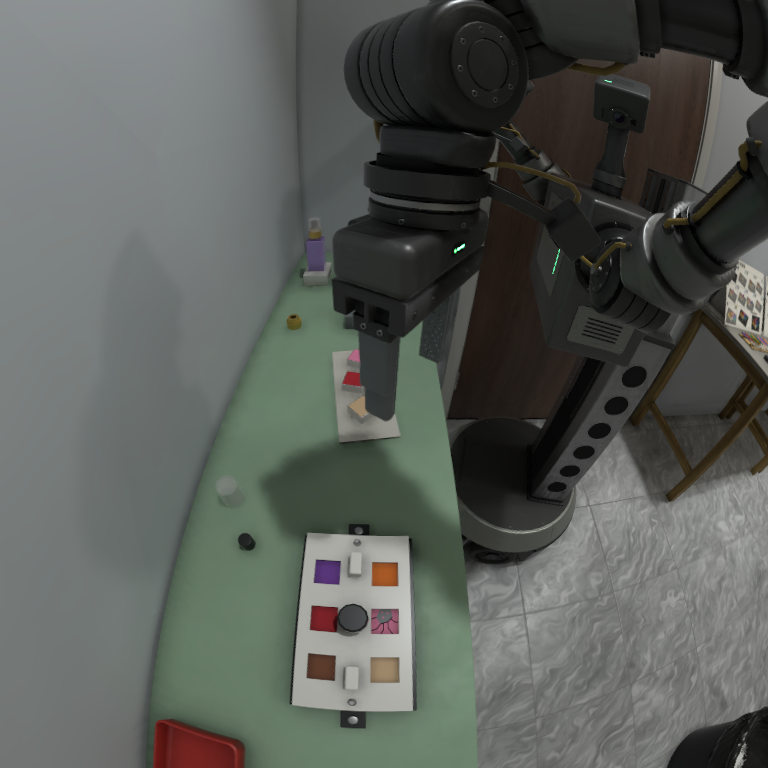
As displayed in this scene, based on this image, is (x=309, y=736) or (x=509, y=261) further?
(x=509, y=261)

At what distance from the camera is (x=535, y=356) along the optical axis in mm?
1280

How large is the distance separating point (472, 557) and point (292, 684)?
941mm

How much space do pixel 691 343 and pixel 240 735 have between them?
2.050 metres

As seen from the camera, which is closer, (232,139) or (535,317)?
(232,139)

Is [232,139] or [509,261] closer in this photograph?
[232,139]

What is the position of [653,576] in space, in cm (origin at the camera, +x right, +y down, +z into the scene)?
(111.9, 79.9, 91.0)

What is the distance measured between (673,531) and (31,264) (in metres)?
1.986

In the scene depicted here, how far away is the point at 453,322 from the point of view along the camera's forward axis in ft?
3.859

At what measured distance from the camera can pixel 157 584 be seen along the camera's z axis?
26.8 centimetres

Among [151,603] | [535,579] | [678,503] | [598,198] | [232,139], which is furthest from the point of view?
[678,503]

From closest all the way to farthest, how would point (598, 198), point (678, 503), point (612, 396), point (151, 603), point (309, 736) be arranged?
1. point (309, 736)
2. point (151, 603)
3. point (598, 198)
4. point (612, 396)
5. point (678, 503)

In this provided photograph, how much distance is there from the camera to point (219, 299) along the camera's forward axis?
455mm

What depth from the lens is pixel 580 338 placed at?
0.500m

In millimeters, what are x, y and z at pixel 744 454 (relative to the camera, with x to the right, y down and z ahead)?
(2470, 483, 1301)

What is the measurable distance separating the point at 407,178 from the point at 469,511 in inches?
38.21

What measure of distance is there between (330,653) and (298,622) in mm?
43

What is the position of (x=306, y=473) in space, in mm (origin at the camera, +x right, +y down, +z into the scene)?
(-100, 116, 415)

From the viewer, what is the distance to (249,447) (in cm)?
44.0

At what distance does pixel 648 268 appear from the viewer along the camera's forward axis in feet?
0.805

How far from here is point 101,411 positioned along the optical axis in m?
0.221

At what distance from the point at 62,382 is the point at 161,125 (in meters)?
0.284

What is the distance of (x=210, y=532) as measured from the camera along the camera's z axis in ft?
1.124
